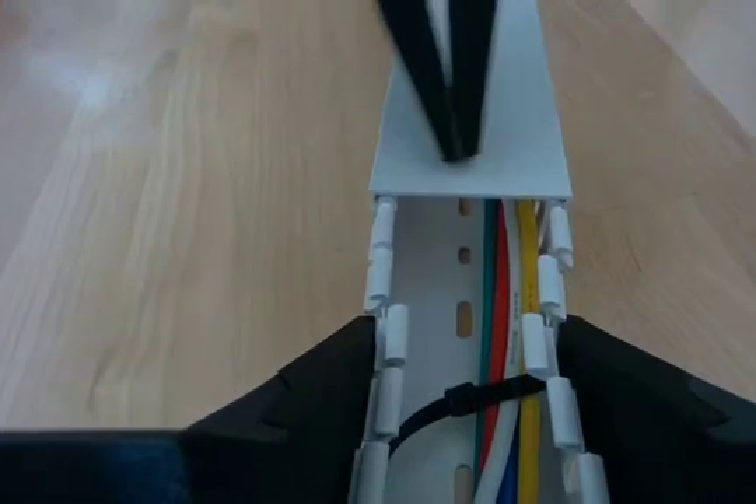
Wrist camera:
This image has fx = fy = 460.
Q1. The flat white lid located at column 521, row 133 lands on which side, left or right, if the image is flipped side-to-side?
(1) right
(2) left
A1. 2

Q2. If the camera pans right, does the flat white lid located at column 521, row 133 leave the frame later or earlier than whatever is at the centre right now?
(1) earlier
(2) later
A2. 2

